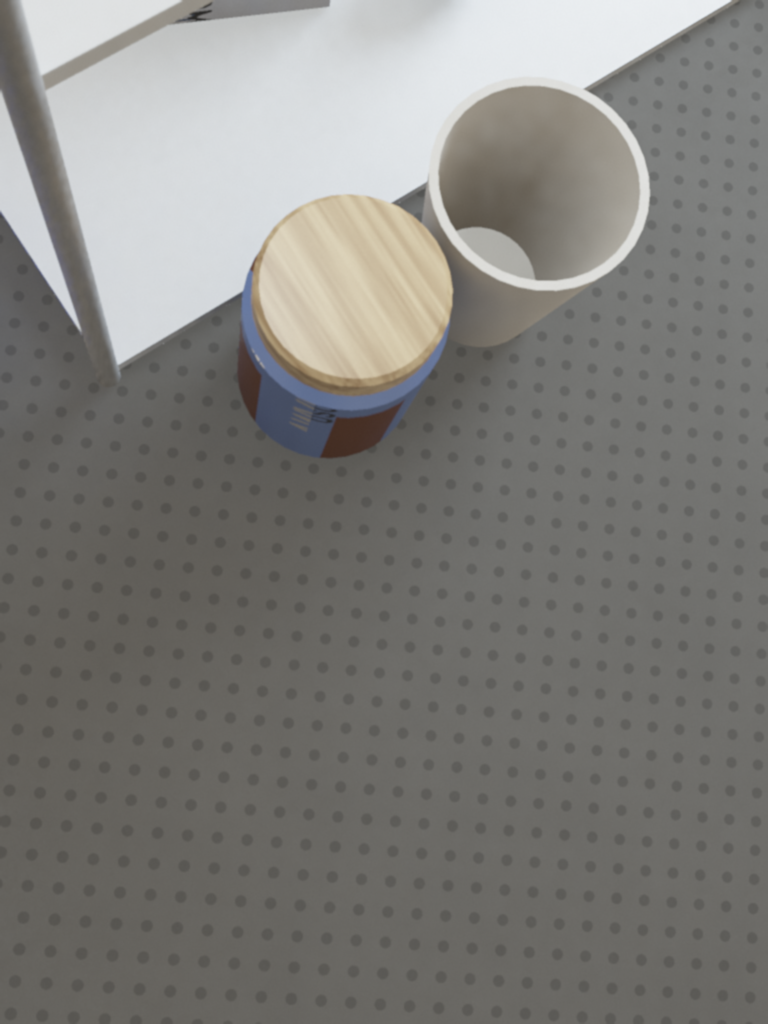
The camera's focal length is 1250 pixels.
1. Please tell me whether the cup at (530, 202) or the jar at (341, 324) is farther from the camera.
The cup
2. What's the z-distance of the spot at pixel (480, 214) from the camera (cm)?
About 47.7cm
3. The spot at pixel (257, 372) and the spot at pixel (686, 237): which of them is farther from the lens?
The spot at pixel (686, 237)
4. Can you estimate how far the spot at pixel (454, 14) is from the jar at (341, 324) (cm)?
About 19.3cm
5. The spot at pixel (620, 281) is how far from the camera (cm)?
About 49.6cm
